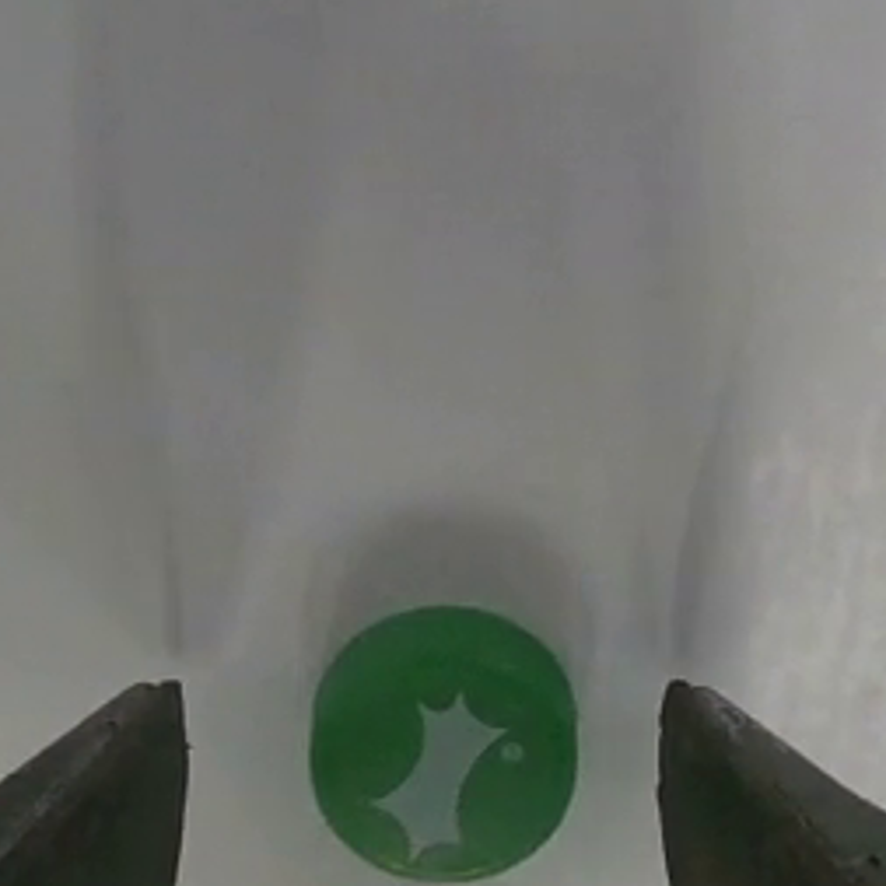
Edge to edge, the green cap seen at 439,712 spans 1 in.
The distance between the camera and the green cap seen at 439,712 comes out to 6 in.
